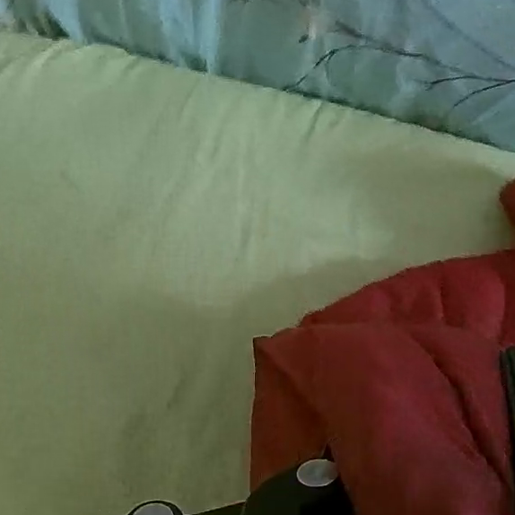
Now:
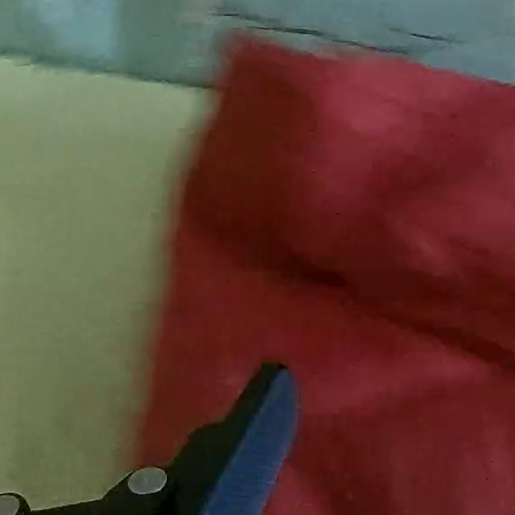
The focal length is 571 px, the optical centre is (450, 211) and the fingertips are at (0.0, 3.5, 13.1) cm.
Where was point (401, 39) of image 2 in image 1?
[500, 70]
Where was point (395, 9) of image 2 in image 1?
[495, 42]
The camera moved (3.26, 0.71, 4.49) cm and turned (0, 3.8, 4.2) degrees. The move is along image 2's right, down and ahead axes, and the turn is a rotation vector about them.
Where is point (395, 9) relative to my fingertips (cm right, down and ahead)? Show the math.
In image 1: (495, 42)
Lens distortion: too large to triangulate
Depth by eye ≈ 32.5 cm
Right of the camera ≈ -3.3 cm
Down from the camera ≈ -12.1 cm
Offset = (right, down, depth) - fingertips = (-3.3, -12.1, 32.5) - (0.0, 3.5, 13.1) = (-3.3, -15.6, 19.4) cm
Between the fingers? no
